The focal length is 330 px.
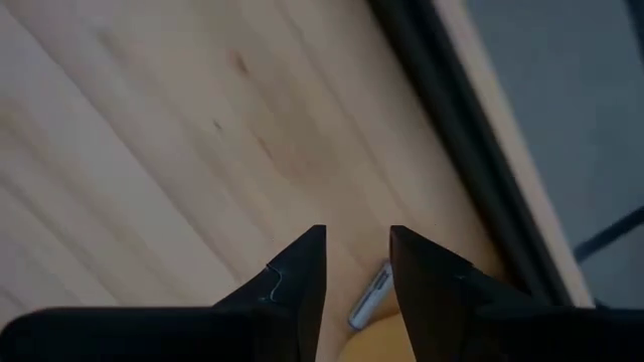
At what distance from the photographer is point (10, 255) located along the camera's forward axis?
160 millimetres

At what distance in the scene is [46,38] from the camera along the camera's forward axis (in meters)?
0.140

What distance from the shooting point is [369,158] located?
17.3 cm

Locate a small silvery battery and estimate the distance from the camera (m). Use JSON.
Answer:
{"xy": [370, 297], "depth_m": 0.191}

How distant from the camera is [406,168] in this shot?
0.177 meters

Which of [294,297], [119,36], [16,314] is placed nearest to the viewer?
[294,297]

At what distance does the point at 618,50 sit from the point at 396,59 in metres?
0.851

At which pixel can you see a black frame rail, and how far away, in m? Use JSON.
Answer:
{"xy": [473, 151], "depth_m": 0.163}

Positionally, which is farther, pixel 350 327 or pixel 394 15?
pixel 350 327

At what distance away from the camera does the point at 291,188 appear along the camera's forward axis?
17.1 centimetres

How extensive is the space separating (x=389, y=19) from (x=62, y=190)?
0.175 metres

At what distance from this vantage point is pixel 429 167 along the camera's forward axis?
17.8cm

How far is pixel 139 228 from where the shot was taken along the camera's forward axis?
0.165 m

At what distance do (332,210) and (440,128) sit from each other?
0.235 ft

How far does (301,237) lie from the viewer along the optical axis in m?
0.096

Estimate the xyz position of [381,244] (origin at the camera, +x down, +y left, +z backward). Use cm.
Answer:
(3.5, -3.2, -18.5)

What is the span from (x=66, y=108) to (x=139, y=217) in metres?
0.059

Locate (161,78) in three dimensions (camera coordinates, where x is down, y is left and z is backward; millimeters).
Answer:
(-48, 75, -150)

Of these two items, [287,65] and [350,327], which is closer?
[287,65]
